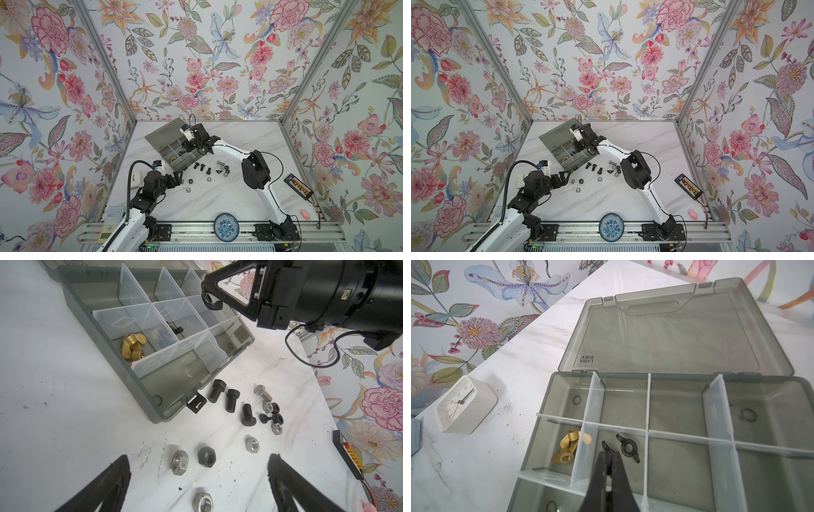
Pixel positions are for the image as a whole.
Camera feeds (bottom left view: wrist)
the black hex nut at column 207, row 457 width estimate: 2.7 cm
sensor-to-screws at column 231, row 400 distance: 27.3 cm
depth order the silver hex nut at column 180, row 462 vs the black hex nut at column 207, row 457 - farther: the black hex nut
